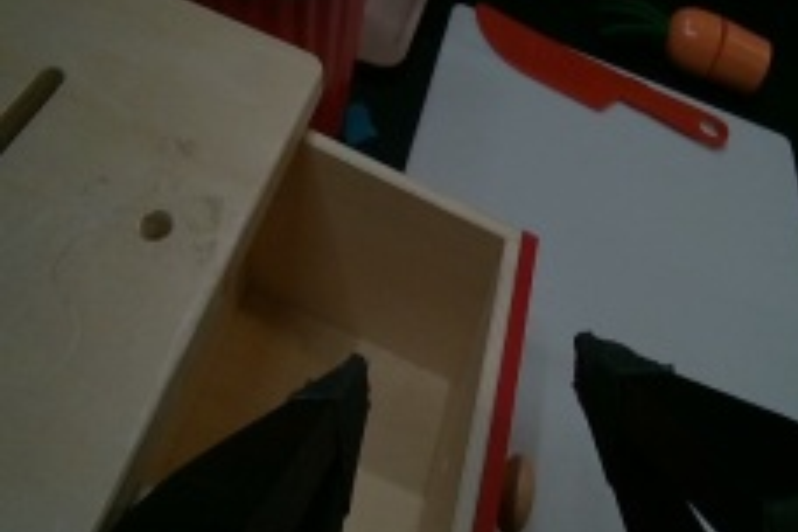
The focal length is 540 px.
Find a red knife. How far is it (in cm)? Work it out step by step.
Pixel: (582, 78)
Edges: (481, 29), (721, 144)
Size in the image = √((721 - 481)² + (144 - 29)²) = 266 px
Physical size ≈ 18.1 cm
Distance = focal length · physical size / size in the image = 540 · 18.1 / 266 = 36.7 cm
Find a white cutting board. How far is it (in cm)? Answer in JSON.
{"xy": [659, 243], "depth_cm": 32.9}
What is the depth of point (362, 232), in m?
0.206
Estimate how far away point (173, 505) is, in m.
0.078
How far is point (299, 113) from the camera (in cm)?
17.7
